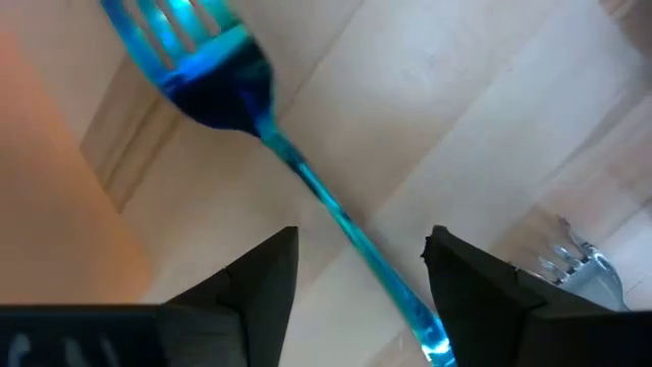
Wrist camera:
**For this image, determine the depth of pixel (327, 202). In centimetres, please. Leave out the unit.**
10.1

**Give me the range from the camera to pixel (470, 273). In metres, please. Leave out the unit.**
0.075

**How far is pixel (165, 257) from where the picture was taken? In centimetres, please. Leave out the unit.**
10.4

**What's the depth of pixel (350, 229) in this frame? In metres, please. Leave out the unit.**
0.105

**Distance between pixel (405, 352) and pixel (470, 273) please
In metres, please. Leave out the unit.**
0.073

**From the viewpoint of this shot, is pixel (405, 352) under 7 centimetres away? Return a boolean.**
False

